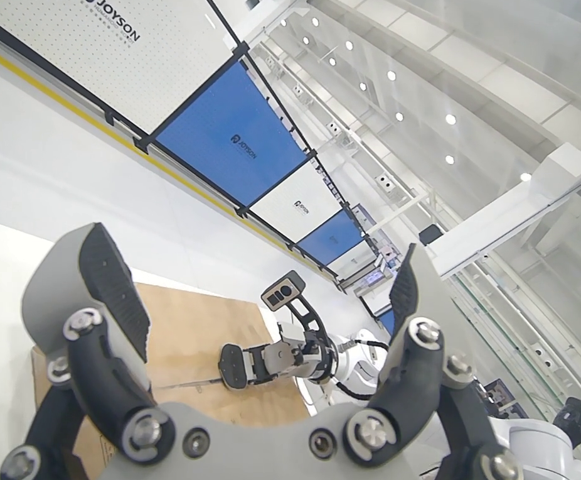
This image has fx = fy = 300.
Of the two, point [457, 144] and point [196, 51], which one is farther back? point [457, 144]
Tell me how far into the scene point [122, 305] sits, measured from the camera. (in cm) 9
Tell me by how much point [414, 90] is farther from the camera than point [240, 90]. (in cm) 407
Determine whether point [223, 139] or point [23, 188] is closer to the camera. point [23, 188]
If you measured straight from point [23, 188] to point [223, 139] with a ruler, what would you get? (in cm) 174
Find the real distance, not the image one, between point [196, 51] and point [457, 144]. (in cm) 617
